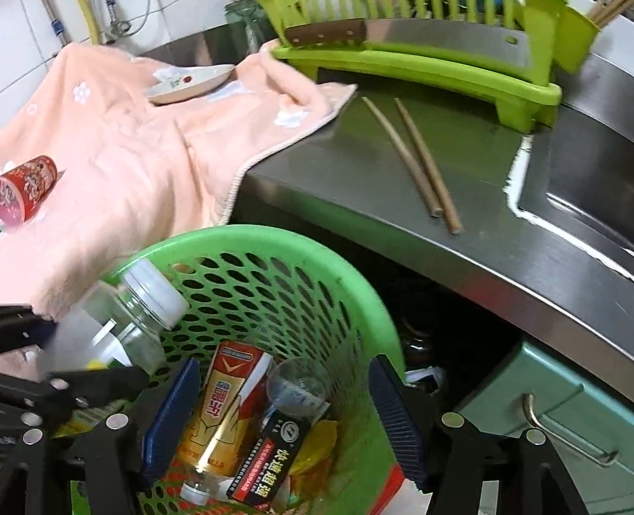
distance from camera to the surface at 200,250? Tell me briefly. 25.3 cm or so.
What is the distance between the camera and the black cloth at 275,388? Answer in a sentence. I can't spot any black cloth.
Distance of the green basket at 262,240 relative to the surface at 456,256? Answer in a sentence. My estimate is 14.3 cm.
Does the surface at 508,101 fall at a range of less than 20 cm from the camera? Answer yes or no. No
